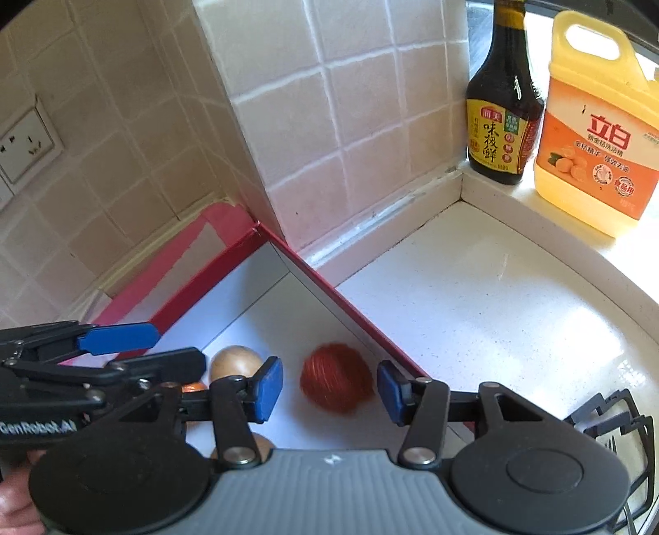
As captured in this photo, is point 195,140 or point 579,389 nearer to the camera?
point 579,389

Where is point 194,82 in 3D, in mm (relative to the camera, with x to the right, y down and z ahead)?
(-111, -172, 190)

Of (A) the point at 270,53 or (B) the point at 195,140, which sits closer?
(A) the point at 270,53

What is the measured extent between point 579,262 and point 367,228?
241mm

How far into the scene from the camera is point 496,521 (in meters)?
0.034

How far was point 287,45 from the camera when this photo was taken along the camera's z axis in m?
0.150

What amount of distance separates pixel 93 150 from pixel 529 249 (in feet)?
1.650

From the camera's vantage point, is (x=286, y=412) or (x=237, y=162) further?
(x=237, y=162)

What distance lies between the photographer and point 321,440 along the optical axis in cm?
19.1

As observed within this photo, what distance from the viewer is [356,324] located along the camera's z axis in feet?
0.608

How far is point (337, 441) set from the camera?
189 millimetres

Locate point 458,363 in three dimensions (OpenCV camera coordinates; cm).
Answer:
(10.9, 5.9, 24.2)

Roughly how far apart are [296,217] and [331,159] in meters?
0.055

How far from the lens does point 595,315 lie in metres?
0.231

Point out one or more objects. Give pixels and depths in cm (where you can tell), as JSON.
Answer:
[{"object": "dark sauce bottle", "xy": [502, 107], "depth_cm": 22.8}, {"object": "yellow detergent jug", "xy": [597, 132]}, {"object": "black stove grate", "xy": [616, 420]}, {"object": "white floor", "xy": [263, 305], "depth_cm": 26.1}, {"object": "white counter", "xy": [473, 309], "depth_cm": 26.8}, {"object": "red fruit", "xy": [336, 377]}]

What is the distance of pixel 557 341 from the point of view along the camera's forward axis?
0.229 metres

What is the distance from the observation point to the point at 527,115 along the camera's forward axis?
0.220 metres

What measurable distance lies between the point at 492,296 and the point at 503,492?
267 mm
